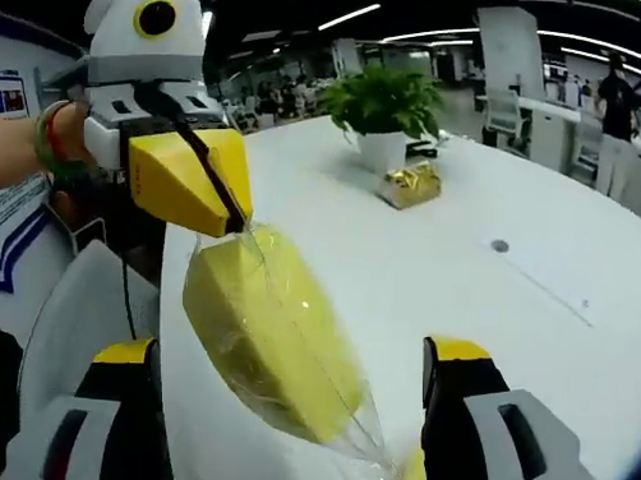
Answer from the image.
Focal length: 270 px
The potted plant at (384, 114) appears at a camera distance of 25.6 inches.
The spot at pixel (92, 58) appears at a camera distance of 3.3 inches.
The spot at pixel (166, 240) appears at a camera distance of 24.7 inches.
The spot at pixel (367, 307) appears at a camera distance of 15.1 inches.
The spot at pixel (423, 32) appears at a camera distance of 155.4 inches.
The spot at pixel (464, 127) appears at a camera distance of 148.8 inches.
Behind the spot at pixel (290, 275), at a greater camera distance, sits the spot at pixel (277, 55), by 181.4 inches.
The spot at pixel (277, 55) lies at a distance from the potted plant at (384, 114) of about 216.4 inches.
